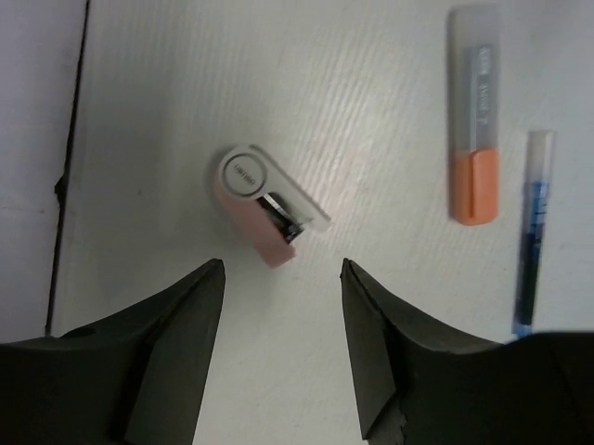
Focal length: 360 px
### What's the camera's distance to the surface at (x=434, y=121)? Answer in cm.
20.7cm.

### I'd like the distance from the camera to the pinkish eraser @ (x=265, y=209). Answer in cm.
18.9cm.

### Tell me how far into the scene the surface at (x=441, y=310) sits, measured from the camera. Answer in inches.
9.5in.

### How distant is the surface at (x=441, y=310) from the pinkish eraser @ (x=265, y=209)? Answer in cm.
14.0cm.

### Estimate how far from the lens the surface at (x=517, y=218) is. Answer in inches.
9.1in.

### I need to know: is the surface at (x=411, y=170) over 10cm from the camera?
Yes.

